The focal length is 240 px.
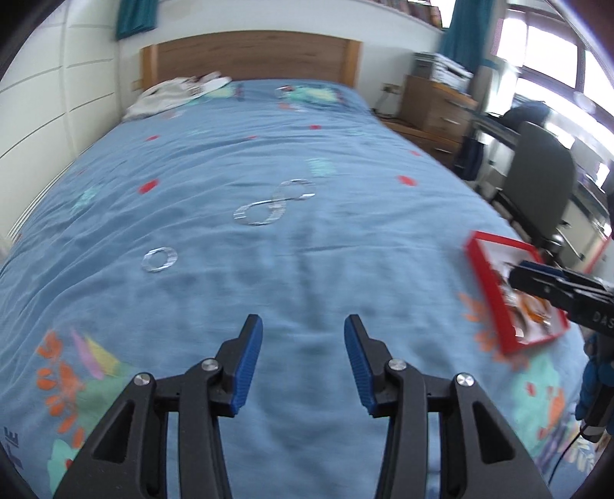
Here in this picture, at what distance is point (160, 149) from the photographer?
487mm

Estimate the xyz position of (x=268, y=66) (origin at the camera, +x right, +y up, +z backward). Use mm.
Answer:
(-238, 1295, -1186)

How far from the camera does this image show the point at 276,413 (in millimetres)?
167

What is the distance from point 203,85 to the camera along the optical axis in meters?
0.927

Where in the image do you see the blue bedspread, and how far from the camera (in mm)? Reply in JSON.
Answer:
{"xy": [307, 246], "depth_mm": 294}

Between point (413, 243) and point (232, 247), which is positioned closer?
point (232, 247)

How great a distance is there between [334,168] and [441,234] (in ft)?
0.838

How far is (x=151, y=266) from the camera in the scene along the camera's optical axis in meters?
0.243

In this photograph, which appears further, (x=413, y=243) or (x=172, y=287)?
(x=413, y=243)

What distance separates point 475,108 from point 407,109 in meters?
0.614

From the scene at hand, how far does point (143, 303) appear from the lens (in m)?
0.210

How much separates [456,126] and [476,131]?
0.197 meters

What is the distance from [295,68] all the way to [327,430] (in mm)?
1801

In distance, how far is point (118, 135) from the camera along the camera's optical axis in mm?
650

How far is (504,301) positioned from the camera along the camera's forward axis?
230mm

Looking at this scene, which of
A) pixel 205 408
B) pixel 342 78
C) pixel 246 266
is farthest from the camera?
pixel 342 78

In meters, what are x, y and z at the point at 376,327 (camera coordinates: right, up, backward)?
(0.074, -0.071, -0.224)

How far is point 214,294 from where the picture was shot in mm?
235
